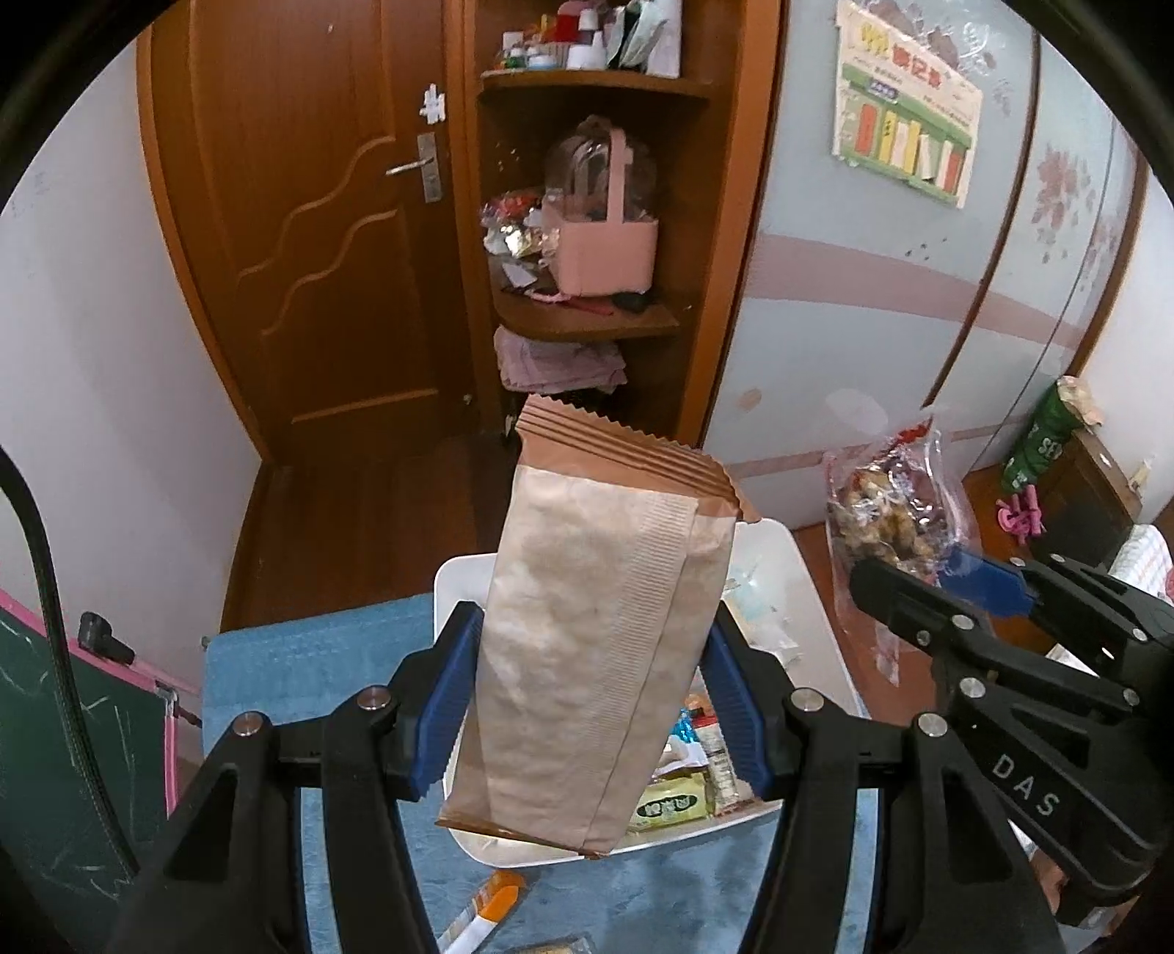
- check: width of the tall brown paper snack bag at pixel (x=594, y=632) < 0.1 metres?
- Yep
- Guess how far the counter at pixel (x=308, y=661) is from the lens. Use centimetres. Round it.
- 36 centimetres
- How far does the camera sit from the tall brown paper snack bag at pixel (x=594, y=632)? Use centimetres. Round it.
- 10 centimetres
